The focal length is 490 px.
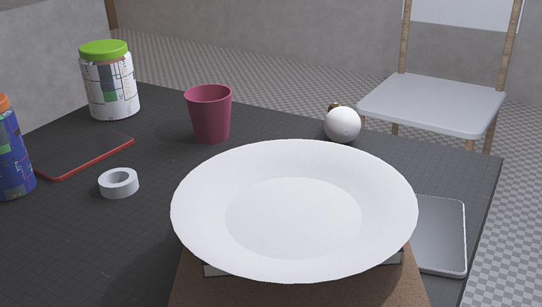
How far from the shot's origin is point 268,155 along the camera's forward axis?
1.841 ft

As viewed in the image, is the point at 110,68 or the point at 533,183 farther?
the point at 533,183

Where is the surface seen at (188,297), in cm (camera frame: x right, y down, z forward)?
(-7.1, 12.2, 42.0)

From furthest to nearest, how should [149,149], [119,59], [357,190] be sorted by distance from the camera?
[119,59]
[149,149]
[357,190]

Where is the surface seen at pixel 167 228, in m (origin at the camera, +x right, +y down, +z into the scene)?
(-0.129, 0.093, 0.615)

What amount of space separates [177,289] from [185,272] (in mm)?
21

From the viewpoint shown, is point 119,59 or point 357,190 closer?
point 357,190

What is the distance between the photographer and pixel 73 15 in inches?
89.54

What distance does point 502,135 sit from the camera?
8.159 feet

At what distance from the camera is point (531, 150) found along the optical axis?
2.35 metres

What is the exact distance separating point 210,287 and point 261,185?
137 mm

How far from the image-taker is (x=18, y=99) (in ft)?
6.97

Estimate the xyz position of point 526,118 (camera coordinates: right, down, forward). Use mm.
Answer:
(1376, -191, 2655)

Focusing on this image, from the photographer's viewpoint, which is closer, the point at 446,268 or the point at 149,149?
the point at 446,268

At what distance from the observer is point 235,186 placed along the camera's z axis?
0.53 metres

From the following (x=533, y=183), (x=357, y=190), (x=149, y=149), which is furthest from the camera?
(x=533, y=183)

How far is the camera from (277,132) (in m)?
0.83

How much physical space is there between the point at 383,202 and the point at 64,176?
475 mm

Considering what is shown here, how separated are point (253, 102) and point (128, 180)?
229.9cm

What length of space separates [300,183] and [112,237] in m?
0.25

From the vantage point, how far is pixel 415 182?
0.69 meters

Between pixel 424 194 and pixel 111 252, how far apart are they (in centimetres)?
40.7

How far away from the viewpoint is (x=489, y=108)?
1698mm
